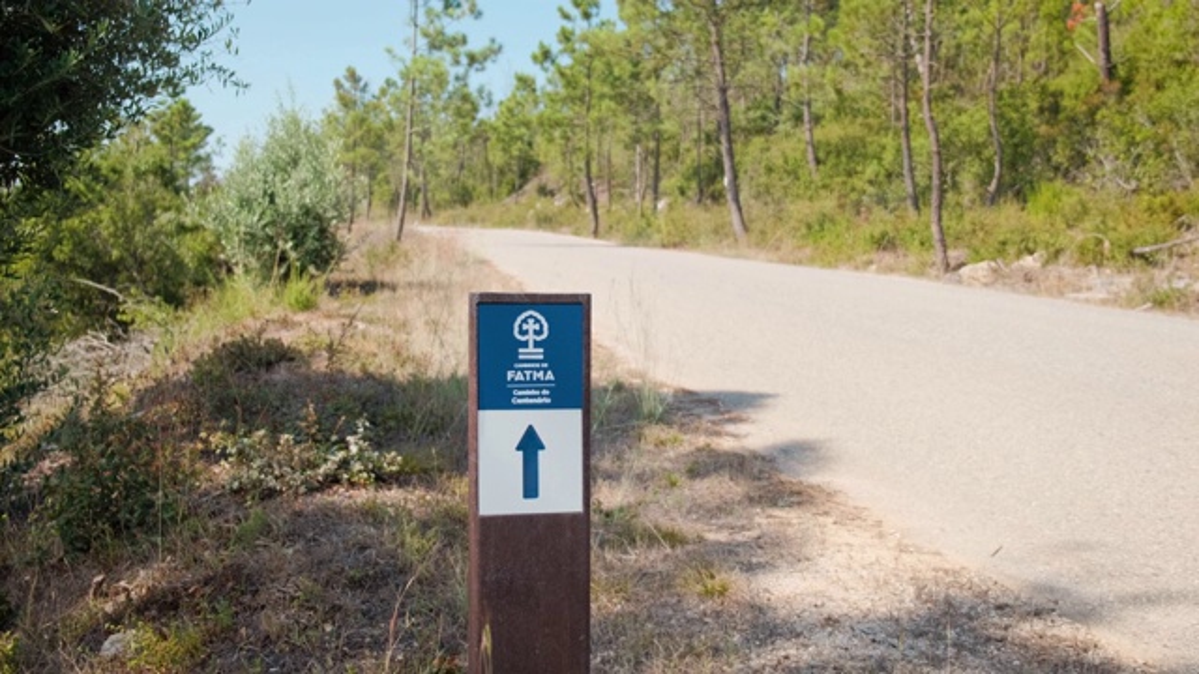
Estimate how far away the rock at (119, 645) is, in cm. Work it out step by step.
Edges: (99, 650), (134, 640)
Real size ≈ 12.5 cm
Size in the image = √((134 - 99)² + (650 - 640)²) = 36 px
Focal length ≈ 1050 px
Distance = focal length · real size / size in the image = 1050 · 12.5 / 36 = 364.6 cm
